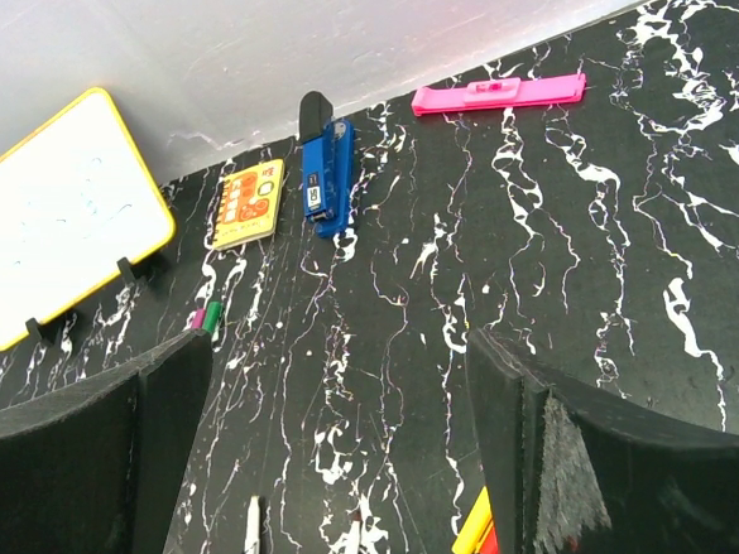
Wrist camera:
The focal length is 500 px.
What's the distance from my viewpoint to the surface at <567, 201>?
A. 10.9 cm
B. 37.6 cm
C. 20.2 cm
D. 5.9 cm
B.
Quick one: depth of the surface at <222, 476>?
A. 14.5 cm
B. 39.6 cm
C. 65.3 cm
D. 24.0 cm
B.
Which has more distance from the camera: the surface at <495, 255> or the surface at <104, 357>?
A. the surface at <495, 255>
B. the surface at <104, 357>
B.
